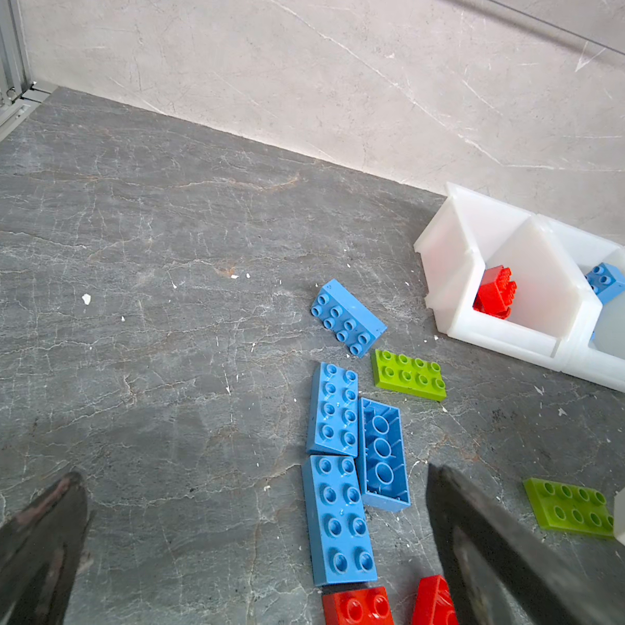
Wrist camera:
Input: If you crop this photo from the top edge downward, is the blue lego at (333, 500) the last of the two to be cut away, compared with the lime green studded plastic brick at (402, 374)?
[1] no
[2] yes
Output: [2] yes
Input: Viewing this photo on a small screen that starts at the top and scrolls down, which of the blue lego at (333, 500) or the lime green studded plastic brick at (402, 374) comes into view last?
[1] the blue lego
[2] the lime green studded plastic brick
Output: [1] the blue lego
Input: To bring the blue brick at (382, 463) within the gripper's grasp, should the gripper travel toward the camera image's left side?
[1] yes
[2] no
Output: [2] no
